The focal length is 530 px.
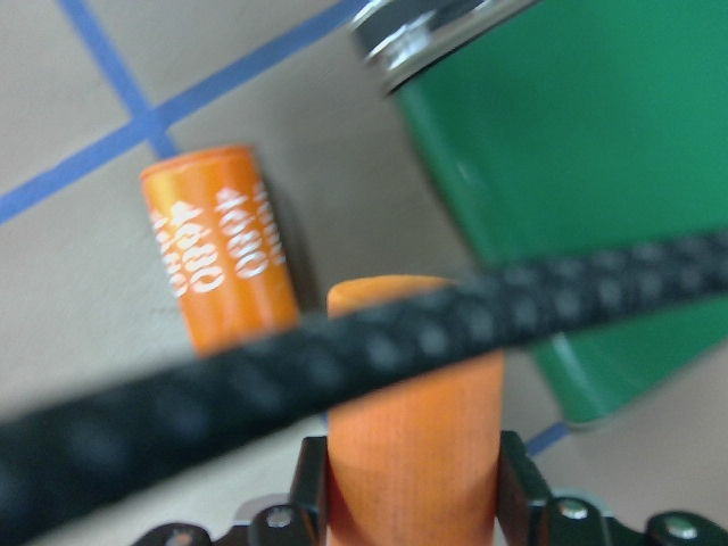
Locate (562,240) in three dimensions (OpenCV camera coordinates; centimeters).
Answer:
(7.3, -1.3, 19.8)

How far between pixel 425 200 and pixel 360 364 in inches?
6.29

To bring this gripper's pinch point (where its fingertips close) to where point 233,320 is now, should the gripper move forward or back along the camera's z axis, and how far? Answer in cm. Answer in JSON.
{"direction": "forward", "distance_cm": 4.9}

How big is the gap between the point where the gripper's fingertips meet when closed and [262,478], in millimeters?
129

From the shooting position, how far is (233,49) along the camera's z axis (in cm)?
24.0

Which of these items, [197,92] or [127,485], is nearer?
[127,485]

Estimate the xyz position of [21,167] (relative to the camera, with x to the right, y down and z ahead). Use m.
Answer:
(-0.153, -0.047, 0.232)

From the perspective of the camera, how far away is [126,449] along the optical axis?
93 mm

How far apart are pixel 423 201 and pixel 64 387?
190mm

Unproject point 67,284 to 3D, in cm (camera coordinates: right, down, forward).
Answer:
(-13.6, 0.4, 24.0)

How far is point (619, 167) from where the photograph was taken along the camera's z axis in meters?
0.20

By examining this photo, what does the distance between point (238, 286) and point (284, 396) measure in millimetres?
109

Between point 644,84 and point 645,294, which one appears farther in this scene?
point 644,84

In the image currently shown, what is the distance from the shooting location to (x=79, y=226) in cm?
23.8

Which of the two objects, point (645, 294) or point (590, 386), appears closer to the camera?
point (645, 294)

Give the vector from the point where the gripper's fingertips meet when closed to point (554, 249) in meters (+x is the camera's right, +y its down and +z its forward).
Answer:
(0.058, -0.067, 0.038)

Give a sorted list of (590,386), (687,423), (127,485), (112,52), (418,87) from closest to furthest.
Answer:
(127,485), (418,87), (590,386), (112,52), (687,423)

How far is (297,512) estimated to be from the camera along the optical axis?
11.0cm

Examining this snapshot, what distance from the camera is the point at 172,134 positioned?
241mm

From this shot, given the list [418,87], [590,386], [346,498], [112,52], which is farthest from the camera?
[112,52]

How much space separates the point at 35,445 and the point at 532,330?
10.6cm

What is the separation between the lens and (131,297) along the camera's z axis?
9.65 inches

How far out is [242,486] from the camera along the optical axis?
26.2 centimetres

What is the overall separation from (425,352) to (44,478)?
0.247ft

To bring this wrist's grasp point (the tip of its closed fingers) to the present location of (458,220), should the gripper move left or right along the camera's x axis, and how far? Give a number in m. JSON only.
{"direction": "right", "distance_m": 0.023}

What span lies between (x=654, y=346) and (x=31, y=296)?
26.7 centimetres

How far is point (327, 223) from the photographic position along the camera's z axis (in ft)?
0.83
